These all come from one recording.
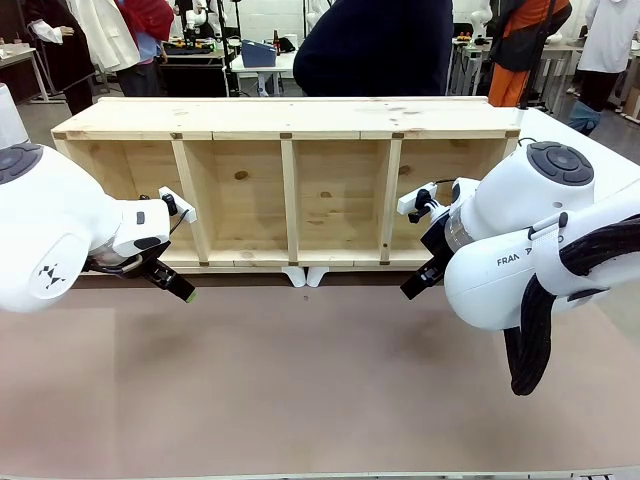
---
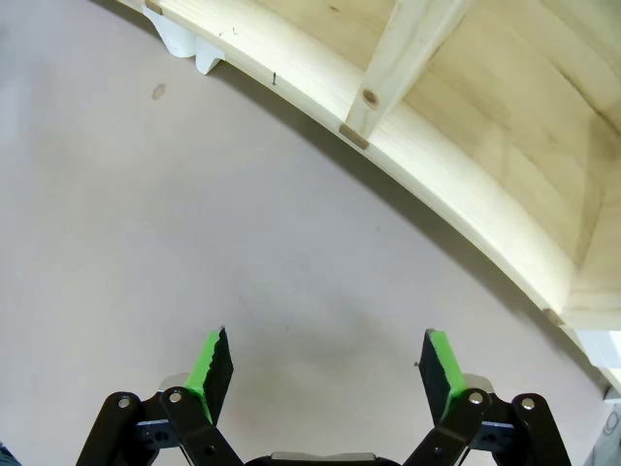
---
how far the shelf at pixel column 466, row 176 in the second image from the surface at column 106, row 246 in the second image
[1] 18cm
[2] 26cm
[2] 26cm

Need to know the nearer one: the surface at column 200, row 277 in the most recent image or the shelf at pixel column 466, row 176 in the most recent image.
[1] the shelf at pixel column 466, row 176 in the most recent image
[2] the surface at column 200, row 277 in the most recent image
[1] the shelf at pixel column 466, row 176 in the most recent image

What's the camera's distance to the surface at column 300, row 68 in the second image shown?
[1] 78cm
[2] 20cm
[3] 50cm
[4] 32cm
[2] 20cm

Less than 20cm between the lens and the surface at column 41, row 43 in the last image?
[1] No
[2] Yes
[1] No

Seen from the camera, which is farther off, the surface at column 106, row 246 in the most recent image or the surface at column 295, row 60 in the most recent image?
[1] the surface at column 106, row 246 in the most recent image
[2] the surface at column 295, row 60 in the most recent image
[1] the surface at column 106, row 246 in the most recent image

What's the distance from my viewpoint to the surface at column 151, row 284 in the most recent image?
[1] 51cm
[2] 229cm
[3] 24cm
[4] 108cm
[3] 24cm

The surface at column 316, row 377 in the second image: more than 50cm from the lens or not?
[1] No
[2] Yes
[1] No

